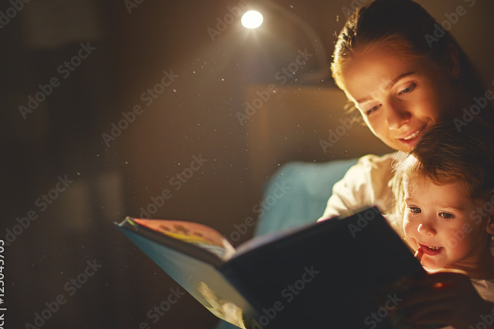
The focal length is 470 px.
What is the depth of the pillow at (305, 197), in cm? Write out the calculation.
Edges: (254, 236), (356, 159)
Real size ≈ 32.4 cm
Apparent size = sqrt((356 - 254)^2 + (236 - 159)^2) = 128 px
Distance = focal length * real size / apparent size = 470 * 32.4 / 128 = 119.0 cm
